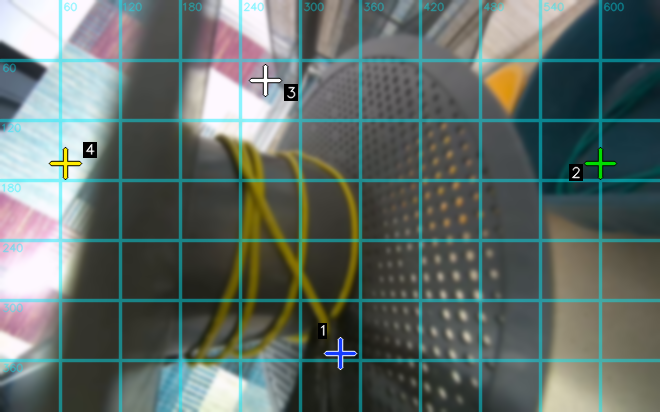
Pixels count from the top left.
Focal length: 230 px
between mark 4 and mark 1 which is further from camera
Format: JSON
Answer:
{"estimate": "mark 4"}
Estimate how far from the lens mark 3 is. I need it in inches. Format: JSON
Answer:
{"estimate_in": 27.4}
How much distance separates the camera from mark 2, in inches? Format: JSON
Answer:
{"estimate_in": 7.0}
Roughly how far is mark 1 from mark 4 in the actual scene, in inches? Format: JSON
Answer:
{"estimate_in": 34.4}
